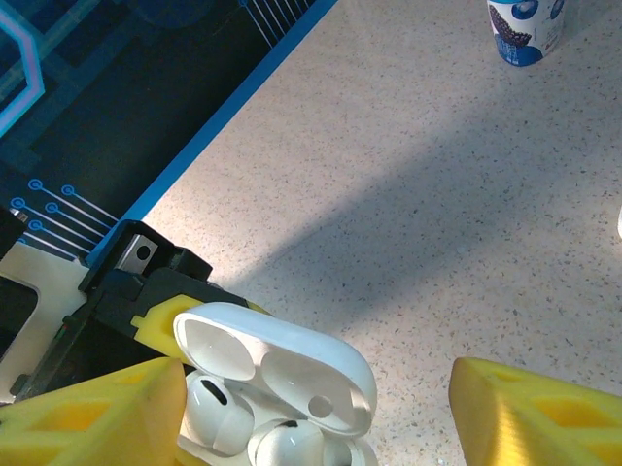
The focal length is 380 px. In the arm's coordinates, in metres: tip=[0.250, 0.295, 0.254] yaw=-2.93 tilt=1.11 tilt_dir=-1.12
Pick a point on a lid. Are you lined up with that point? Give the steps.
Lid: pixel (282, 364)
Where the gripper would land if lowered vertically: (318, 378)
Error right in the picture ≈ -0.005 m
Error up in the picture ≈ 0.001 m
Picture right, in the arm's axes = (cos(yaw), sin(yaw)) = (cos(-2.93), sin(-2.93)) = (-0.978, -0.210)
Picture up, in the arm's axes = (-sin(yaw), cos(yaw)) = (0.210, -0.978)
Move = error right × picture right + error up × picture up = -0.005 × (-0.978, -0.210) + 0.001 × (0.210, -0.978) = (0.005, 0.000) m
Target = tip + move = (0.250, 0.295) + (0.005, 0.000) = (0.255, 0.295) m
Length of the move = √(0.005² + 0.000²) = 0.005 m
Lined up (within 0.02 m)? 0.005 < 0.02, so yes
